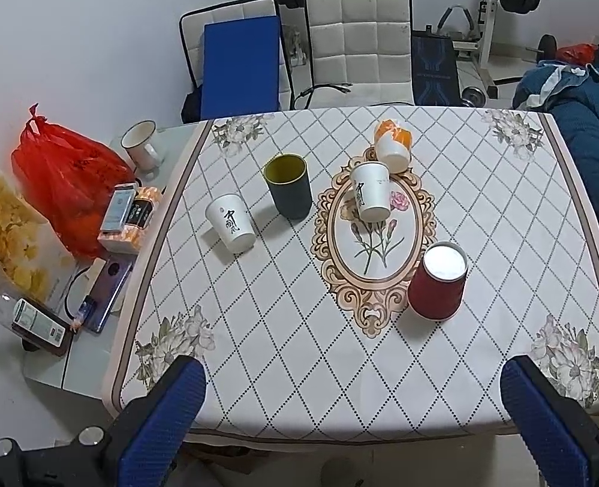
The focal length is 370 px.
1. Report the point-to-point distance between the spot at pixel (325, 160) and the dark green cup @ (288, 185). Roughly is fine.
183 mm
2. Compute the depth of the red ribbed paper cup in camera coordinates. Roughly is fine.
433 mm
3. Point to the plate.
This image doesn't seem to have a plate in it.
4. Where along the depth axis is the patterned tablecloth @ (288, 353), counting from the camera? Roughly is fine.
516 mm
5. What's the z-distance of the red bag @ (60, 179) from the camera? Roughly is fine.
608 mm
